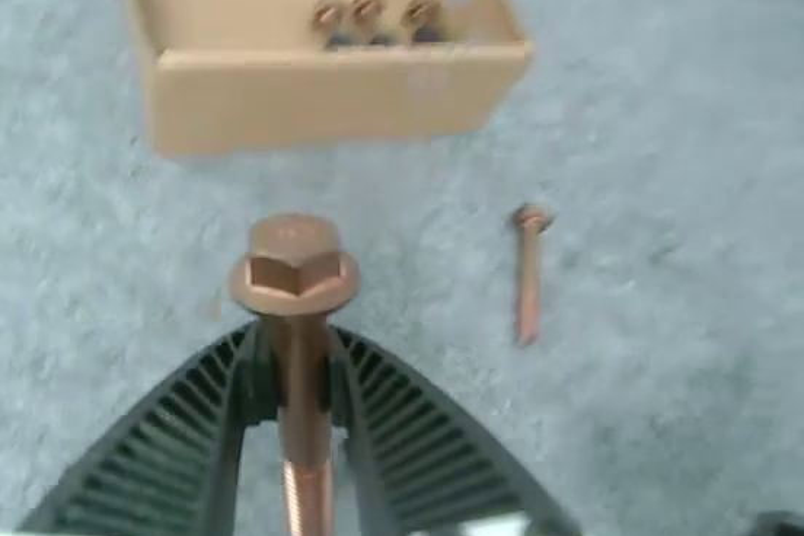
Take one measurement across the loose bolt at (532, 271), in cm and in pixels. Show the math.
Physical size ≈ 7.6 cm
Edges: (532, 204), (532, 343)
Apparent size = 343 - 204 = 139 px
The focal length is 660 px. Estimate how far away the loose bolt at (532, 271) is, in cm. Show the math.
Distance = focal length × physical size / apparent size = 660 × 7.6 / 139 = 36.1 cm
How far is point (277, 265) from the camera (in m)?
0.099
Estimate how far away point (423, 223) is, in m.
0.353
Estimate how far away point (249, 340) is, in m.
0.115
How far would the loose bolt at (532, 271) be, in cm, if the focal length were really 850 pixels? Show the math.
Distance = focal length × physical size / apparent size = 850 × 7.6 / 139 = 46.5 cm
